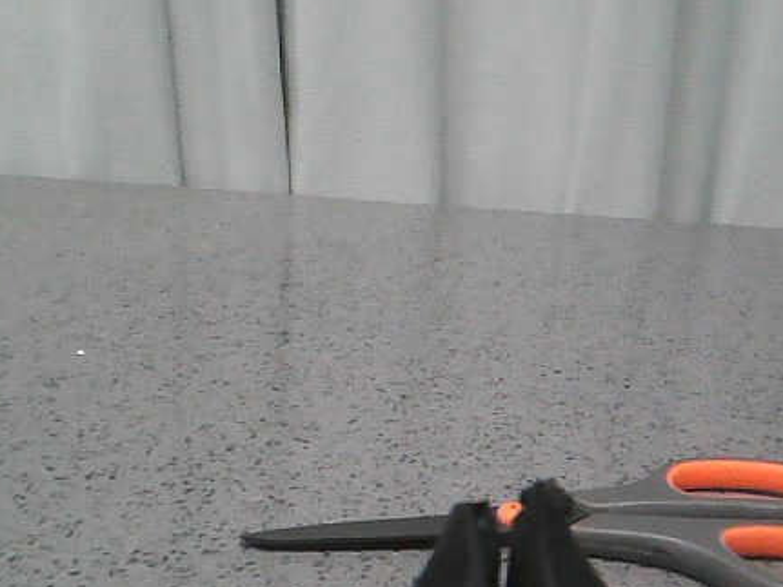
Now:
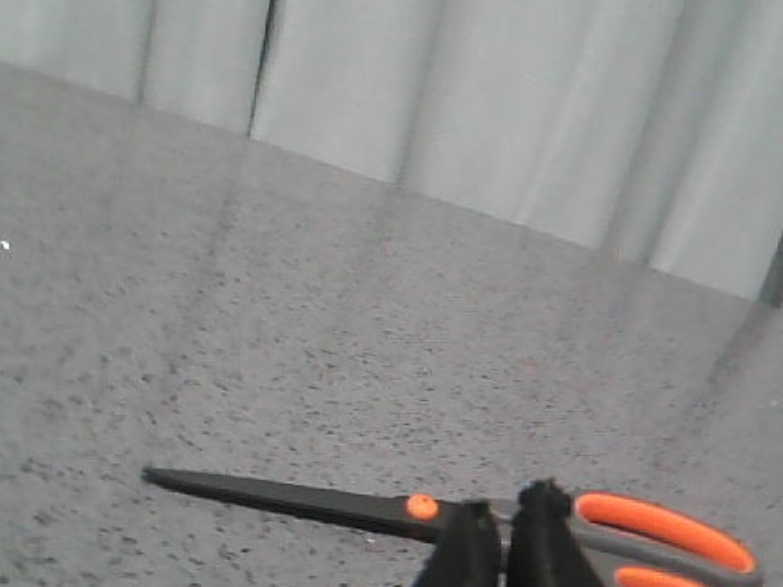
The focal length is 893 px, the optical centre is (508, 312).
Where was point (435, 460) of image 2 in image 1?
[520, 465]
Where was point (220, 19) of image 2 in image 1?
[236, 90]
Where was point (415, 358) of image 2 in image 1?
[485, 369]
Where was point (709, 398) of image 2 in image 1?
out of view
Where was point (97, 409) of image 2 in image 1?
[189, 489]
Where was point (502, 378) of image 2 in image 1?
[576, 369]
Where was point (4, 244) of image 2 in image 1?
[80, 352]
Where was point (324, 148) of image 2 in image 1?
[362, 186]
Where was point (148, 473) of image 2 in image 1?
[244, 539]
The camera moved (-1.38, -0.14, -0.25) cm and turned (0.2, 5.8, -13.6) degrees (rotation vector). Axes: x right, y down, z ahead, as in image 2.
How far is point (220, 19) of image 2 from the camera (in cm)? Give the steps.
In image 1: (236, 90)
Lens distortion: small
With the camera's turn undone = (236, 90) rotated by (-0.2, -5.8, 13.6) degrees = (197, 15)
Disparity in x = 197 - 220 = -23 px
Pixels from centre = 197 - 508 = -311 px
Depth = (focal length * move right - pixels from centre * move ahead) / disparity = (893 * (-1.38) - (-311) * (-0.25)) / (-23) = (-1232.34 - 77.75) / (-23) = -1310.09 / (-23) = 57.0 cm
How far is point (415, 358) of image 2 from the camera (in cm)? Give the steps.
In image 1: (485, 369)
Lens distortion: small
With the camera's turn undone = (485, 369) rotated by (-0.2, -5.8, 13.6) degrees = (382, 355)
Disparity in x = 382 - 415 = -33 px
Pixels from centre = 382 - 508 = -126 px
Depth = (focal length * move right - pixels from centre * move ahead) / disparity = (893 * (-1.38) - (-126) * (-0.25)) / (-33) = (-1232.34 - 31.5) / (-33) = -1263.84 / (-33) = 38.3 cm
